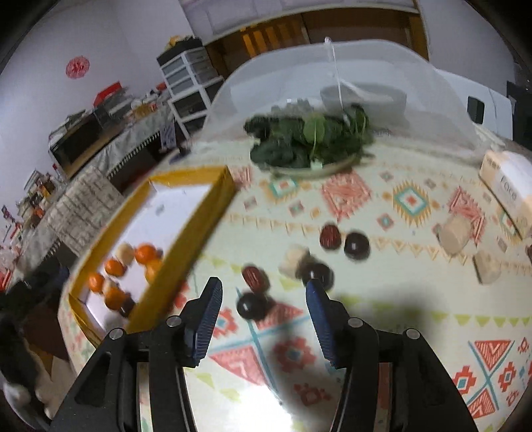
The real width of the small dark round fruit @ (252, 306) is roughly 2.8 cm.
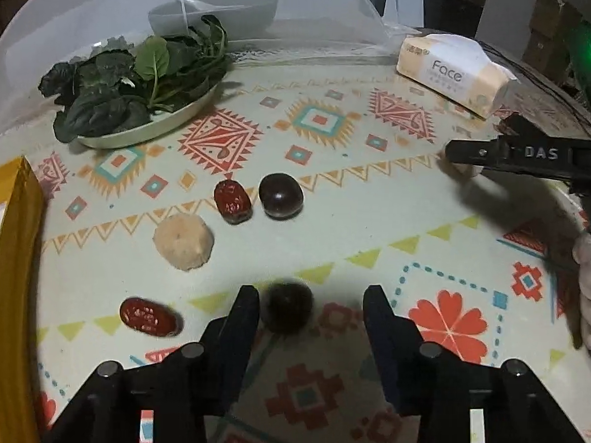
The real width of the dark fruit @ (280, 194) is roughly 2.5 cm.
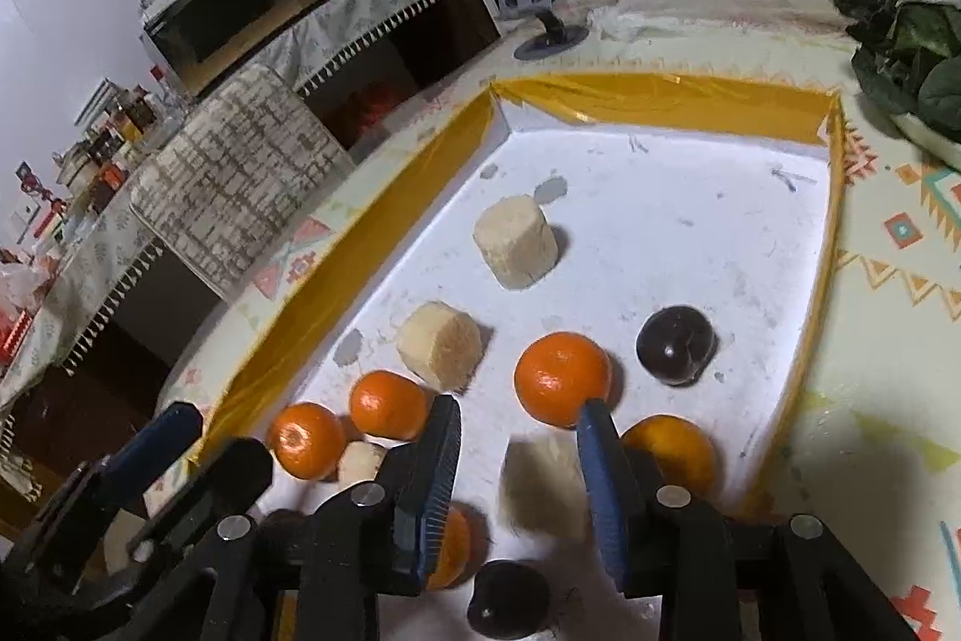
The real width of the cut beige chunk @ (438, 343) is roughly 3.6 cm.
